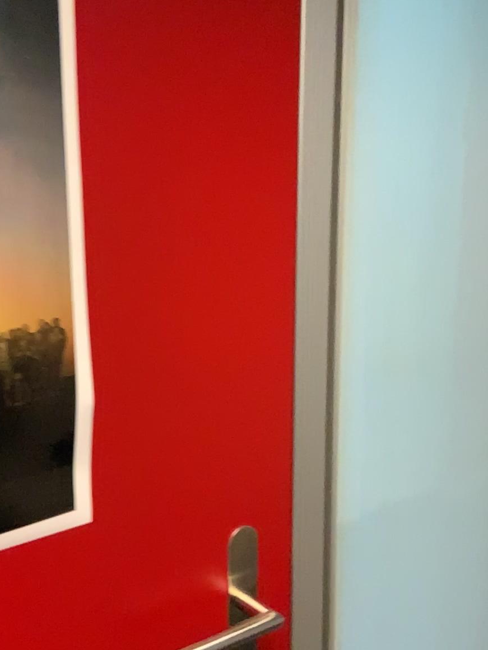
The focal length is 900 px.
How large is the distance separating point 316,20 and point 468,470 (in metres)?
0.65

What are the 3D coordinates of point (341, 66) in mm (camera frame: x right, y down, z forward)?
(103, -273, 944)

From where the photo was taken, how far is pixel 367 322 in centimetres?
104

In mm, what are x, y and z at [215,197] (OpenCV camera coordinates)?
(-27, -124, 862)

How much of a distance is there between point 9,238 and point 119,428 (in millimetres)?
218

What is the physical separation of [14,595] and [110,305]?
27 centimetres

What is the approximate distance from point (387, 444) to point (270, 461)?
202mm

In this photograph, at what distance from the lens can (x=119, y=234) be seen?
0.80 metres

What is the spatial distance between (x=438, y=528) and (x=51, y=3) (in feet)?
2.75

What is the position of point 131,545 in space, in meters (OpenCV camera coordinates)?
(-0.11, 0.21, 0.87)

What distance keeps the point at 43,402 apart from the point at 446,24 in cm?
65

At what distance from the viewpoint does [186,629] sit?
0.94 m

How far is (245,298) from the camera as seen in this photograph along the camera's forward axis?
2.99 feet

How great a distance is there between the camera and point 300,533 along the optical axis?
1.02m

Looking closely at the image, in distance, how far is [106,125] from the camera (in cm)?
77

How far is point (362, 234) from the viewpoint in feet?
3.32

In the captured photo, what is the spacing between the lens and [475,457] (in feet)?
4.08

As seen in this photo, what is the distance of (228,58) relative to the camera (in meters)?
0.84
